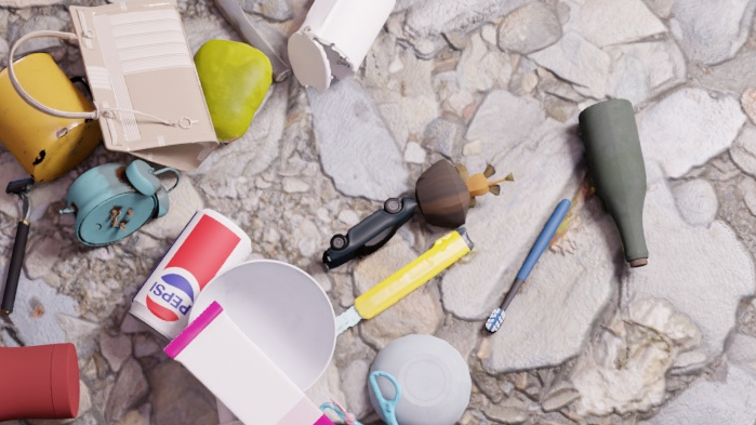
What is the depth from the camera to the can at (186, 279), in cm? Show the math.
Edge pixels: (231, 221), (152, 329)
True span parallel to the image plane ≈ 13.6 cm
Span in the image = sqrt((231 - 152)^2 + (329 - 221)^2) = 134 px
Focal length ≈ 990 px
Depth = focal length * true span / span in the image = 990 * 13.6 / 134 = 100.5 cm
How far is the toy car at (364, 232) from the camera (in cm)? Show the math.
Edge pixels: (323, 264), (416, 201)
True span parallel to the image plane ≈ 11.7 cm
Span in the image = sqrt((416 - 323)^2 + (264 - 201)^2) = 112 px
Depth = focal length * true span / span in the image = 990 * 11.7 / 112 = 103.4 cm
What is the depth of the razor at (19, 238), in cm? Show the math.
Edge pixels: (20, 178), (7, 316)
True span parallel to the image plane ≈ 14.6 cm
Span in the image = sqrt((20 - 7)^2 + (316 - 178)^2) = 139 px
Depth = focal length * true span / span in the image = 990 * 14.6 / 139 = 104.0 cm
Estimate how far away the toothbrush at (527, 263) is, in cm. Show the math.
Edge pixels: (568, 198), (487, 332)
True span parallel to the image plane ≈ 16.4 cm
Span in the image = sqrt((568 - 487)^2 + (332 - 198)^2) = 157 px
Depth = focal length * true span / span in the image = 990 * 16.4 / 157 = 103.4 cm
